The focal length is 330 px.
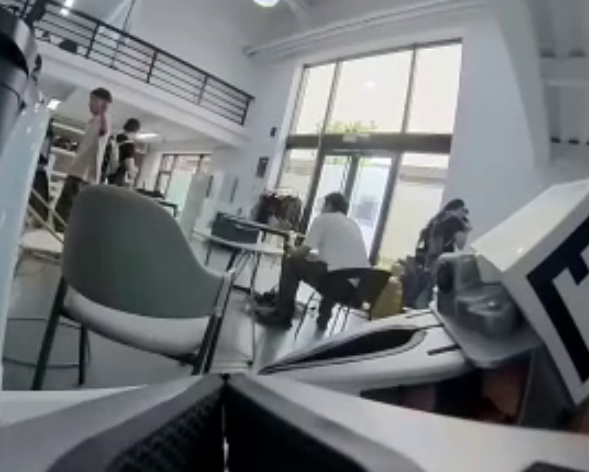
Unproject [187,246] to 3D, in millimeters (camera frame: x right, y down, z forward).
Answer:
(-223, 25, 676)

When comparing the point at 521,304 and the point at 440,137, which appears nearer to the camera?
the point at 521,304

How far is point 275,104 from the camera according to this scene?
639.5 centimetres

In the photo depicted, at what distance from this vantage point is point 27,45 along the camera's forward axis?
0.401 metres

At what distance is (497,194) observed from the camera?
396.0cm

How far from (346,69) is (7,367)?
654.4 centimetres

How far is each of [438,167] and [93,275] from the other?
16.656ft

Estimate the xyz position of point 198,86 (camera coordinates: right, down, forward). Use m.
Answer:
(-1.747, -2.871, 5.785)

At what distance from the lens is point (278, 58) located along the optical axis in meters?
6.419

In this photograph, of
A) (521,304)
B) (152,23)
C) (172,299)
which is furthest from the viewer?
(152,23)

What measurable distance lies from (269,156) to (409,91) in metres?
2.795

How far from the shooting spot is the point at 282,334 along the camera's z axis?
2541 millimetres

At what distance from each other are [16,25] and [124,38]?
5733 millimetres

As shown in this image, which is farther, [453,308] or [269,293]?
[269,293]

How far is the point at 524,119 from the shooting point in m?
3.777

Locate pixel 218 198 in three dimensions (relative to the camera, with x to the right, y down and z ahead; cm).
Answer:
(-150.3, -74.7, 650.7)

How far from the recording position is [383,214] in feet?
17.372

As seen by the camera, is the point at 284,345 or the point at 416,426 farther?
the point at 284,345

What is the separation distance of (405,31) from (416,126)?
1.555 meters

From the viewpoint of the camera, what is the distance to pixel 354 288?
92.50 inches

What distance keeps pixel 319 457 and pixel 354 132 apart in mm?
6043

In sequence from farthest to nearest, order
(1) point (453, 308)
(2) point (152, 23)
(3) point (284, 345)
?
(2) point (152, 23) > (3) point (284, 345) > (1) point (453, 308)

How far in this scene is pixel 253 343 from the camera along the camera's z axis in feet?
7.359
